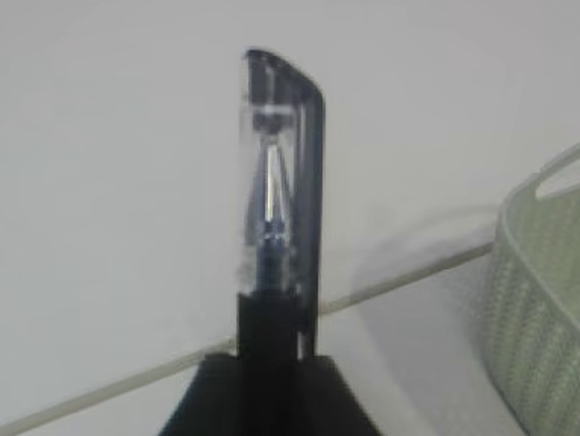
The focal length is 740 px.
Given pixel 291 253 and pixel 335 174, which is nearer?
pixel 291 253

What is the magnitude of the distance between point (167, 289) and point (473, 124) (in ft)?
0.78

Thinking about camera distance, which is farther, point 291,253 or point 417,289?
point 417,289

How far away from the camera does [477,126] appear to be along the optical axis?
0.50 metres

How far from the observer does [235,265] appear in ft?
1.30

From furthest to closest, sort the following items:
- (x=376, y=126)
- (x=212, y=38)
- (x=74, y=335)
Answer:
(x=212, y=38) > (x=376, y=126) > (x=74, y=335)

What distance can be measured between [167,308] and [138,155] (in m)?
0.12

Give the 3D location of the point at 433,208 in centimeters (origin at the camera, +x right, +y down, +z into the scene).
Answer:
(8.4, -0.6, 43.9)

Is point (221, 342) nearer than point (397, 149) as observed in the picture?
Yes

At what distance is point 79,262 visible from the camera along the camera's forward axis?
39.1 centimetres

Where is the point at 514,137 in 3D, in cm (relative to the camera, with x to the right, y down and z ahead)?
(14.5, -5.2, 49.2)

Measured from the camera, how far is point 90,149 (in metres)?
0.45

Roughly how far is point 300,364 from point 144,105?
400 mm

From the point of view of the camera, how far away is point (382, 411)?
13.49 inches

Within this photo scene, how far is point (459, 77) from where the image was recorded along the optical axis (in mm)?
534

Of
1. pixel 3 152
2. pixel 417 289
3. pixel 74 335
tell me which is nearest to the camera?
pixel 74 335

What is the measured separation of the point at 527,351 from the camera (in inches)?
12.08

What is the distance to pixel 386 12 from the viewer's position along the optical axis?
0.59 metres

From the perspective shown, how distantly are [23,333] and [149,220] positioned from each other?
9.5cm

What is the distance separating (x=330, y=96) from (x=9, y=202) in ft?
0.73

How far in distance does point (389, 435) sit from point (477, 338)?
2.90 inches

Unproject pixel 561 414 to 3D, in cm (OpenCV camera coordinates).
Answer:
(10.6, 7.7, 30.0)

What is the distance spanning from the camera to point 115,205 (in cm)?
42.2
